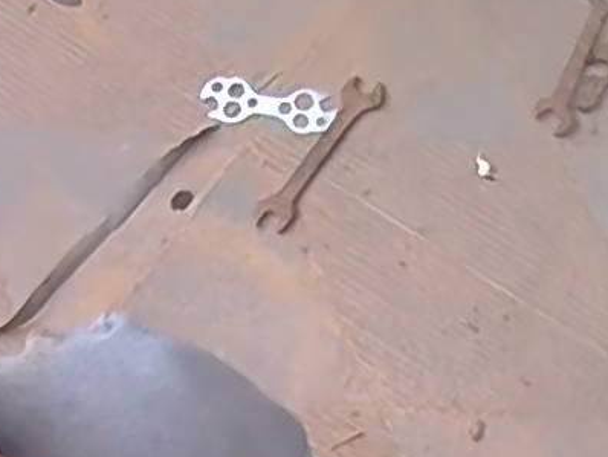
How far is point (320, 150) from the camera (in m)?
0.82
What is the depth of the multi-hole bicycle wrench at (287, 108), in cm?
83.8
